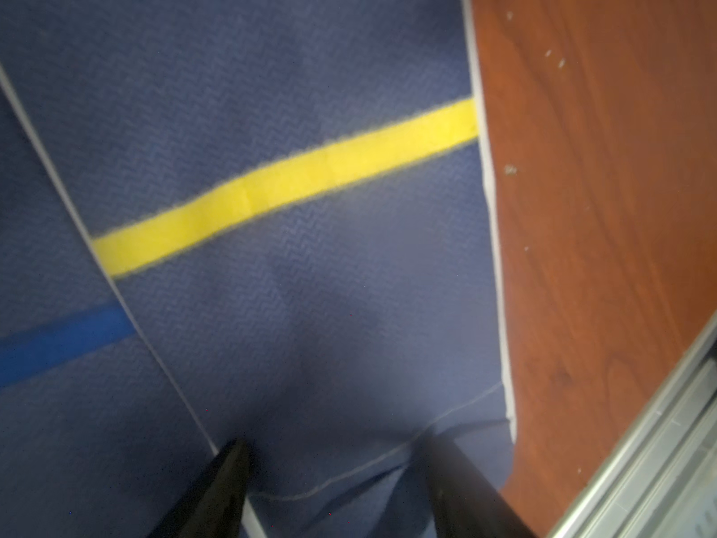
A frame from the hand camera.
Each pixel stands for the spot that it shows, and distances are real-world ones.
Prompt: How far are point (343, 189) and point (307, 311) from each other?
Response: 34mm

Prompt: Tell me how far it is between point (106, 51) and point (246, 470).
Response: 105mm

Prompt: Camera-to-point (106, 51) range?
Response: 63mm

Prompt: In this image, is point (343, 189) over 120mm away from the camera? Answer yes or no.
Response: no

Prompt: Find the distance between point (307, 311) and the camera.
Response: 87mm

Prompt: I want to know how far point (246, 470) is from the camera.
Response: 87mm

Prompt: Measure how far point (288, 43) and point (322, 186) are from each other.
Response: 30mm

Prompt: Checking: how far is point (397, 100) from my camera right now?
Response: 79mm

